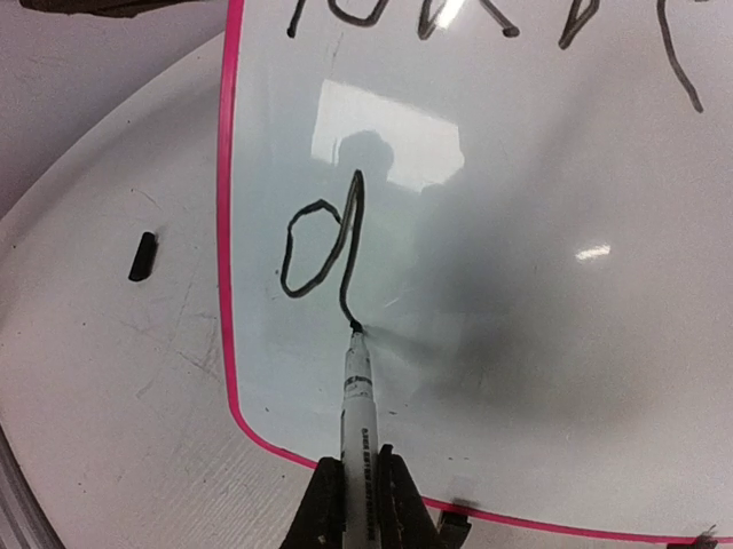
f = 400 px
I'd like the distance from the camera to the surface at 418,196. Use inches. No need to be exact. Approx. 4 inches
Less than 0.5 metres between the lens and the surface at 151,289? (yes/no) Yes
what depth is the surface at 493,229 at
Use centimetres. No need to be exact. Approx. 11 centimetres
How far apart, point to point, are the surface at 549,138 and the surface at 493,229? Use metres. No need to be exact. Approx. 0.03 metres
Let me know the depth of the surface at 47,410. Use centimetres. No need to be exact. Approx. 23 centimetres
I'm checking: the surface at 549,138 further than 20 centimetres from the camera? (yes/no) No
